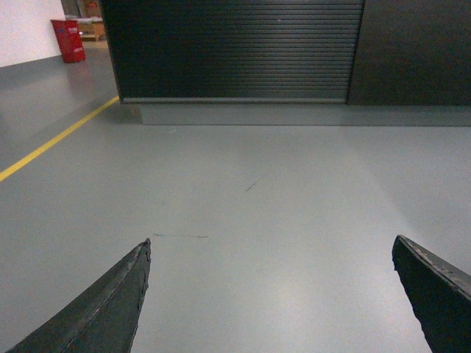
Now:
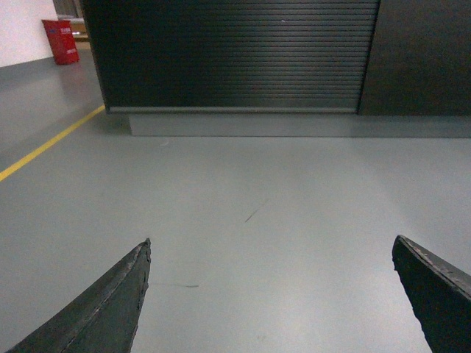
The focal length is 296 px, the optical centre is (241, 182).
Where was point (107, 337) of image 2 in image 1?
on the gripper
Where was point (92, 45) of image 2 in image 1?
[109, 41]
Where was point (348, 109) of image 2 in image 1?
[338, 100]
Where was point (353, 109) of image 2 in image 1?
[343, 99]
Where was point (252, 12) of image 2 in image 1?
[252, 12]
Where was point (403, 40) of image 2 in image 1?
[386, 37]
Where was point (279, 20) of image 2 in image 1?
[275, 19]
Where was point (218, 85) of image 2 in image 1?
[221, 78]
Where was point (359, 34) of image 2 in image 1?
[347, 32]
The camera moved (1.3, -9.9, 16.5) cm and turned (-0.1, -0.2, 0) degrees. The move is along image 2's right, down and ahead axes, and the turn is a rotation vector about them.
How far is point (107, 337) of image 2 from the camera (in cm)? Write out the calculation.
In image 1: it moves with the camera, so can't triangulate
Depth: about 7.3 cm
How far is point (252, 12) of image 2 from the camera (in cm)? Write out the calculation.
In image 1: (252, 12)
Lens distortion: small
With the camera's turn undone = (252, 12) rotated by (0.1, 0.2, 0) degrees = (253, 11)
Disparity in x = 253 - 252 = 1 px, too small to triangulate
Depth: about 131.3 cm
